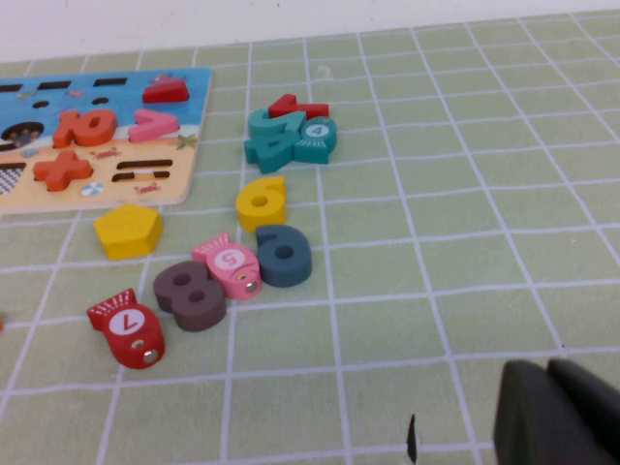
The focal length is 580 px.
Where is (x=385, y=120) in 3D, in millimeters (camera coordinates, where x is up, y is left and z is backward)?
(90, -62, -442)

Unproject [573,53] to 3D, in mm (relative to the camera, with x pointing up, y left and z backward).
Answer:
(161, -236, -513)

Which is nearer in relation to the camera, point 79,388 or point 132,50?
point 79,388

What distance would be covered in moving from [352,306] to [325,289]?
0.061 ft

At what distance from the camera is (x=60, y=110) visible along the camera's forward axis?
0.461m

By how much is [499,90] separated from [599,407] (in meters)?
0.417

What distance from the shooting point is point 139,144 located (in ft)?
1.366

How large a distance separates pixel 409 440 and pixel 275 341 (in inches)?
3.07

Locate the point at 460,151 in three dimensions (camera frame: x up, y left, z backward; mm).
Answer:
(61, -109, -405)

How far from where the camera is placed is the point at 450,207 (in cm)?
36.0

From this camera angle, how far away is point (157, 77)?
1.642 feet

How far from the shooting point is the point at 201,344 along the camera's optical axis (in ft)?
0.935

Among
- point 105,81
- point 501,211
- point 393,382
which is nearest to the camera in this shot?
point 393,382

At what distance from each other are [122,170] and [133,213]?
64 millimetres

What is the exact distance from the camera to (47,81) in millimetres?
503

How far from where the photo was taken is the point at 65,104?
1.541 ft

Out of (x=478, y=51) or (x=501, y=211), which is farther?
(x=478, y=51)

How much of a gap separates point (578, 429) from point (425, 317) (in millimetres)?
209

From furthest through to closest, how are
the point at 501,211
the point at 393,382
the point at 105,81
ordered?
the point at 105,81, the point at 501,211, the point at 393,382

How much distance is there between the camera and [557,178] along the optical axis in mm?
377

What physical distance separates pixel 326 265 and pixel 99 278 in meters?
0.125

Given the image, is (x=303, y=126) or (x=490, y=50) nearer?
(x=303, y=126)

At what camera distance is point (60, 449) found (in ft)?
0.807
